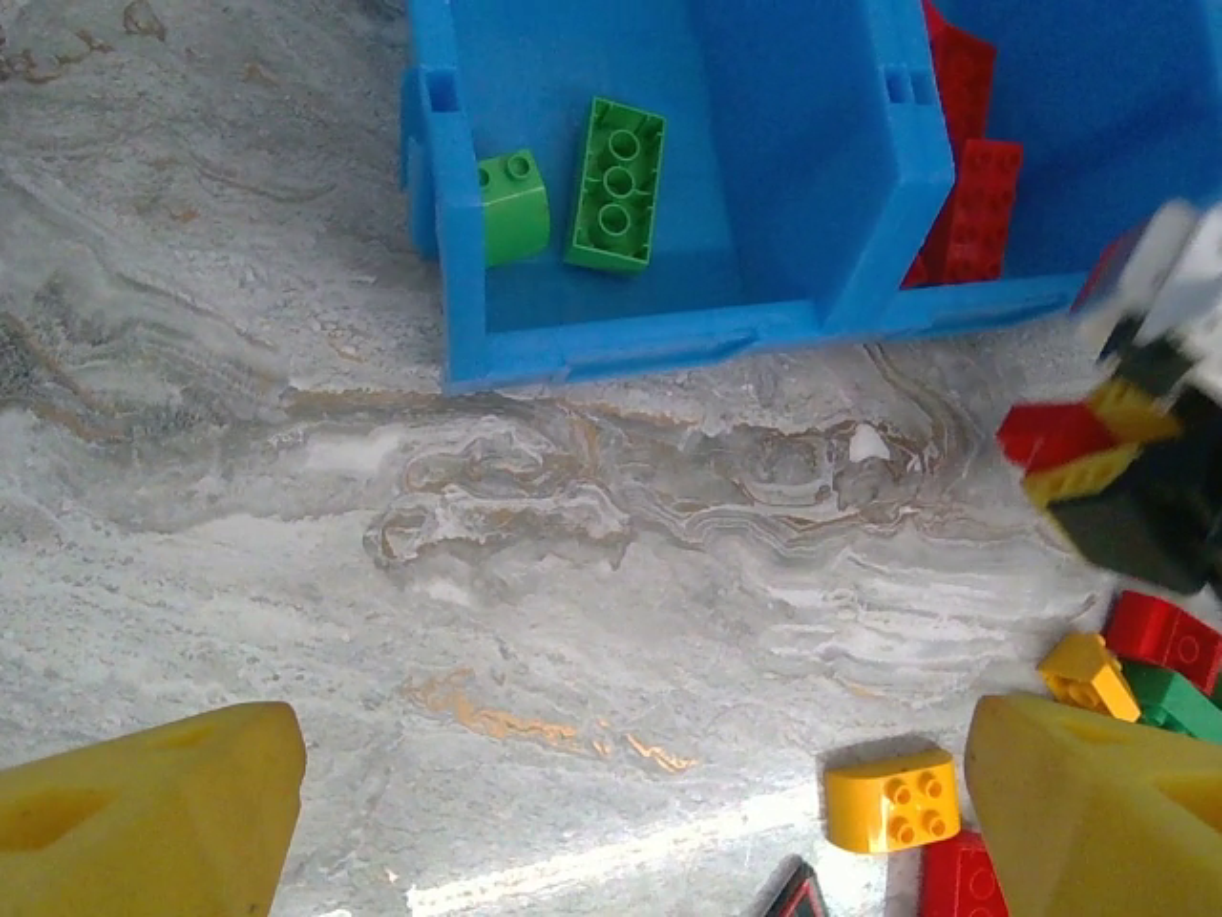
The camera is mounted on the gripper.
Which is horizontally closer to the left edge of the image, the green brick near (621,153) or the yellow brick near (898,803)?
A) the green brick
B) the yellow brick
A)
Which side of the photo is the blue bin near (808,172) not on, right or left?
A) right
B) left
B)
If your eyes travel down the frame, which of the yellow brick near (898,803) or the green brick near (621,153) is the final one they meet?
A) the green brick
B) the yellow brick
B)
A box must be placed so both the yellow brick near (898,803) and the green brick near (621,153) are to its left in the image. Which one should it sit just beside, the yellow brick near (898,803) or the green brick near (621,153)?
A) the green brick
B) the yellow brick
B)
